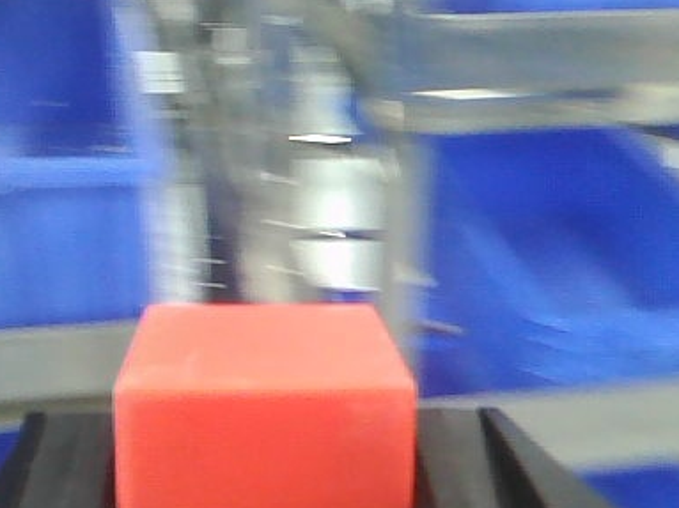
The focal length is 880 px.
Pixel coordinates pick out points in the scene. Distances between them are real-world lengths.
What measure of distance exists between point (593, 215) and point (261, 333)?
4.036ft

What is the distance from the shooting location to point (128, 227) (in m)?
0.66

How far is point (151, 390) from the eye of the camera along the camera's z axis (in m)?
0.10

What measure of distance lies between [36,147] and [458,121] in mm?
515

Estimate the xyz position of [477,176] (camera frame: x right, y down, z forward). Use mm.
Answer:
(196, -111, 1273)

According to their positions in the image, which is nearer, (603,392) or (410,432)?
(410,432)

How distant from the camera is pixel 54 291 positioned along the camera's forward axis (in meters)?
0.68

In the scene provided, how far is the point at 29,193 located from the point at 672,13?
1.914 ft

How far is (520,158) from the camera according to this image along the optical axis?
1275 mm

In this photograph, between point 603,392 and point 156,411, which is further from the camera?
point 603,392

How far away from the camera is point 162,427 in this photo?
0.10 m

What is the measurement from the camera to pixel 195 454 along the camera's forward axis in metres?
0.10

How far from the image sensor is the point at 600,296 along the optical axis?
117.7 cm

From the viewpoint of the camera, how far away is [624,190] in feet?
3.93

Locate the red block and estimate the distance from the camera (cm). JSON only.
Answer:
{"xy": [265, 441], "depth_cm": 9.7}

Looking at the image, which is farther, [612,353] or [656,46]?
[612,353]

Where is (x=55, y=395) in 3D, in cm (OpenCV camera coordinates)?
(-24.1, 12.2, 73.4)

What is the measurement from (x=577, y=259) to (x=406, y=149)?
0.49m
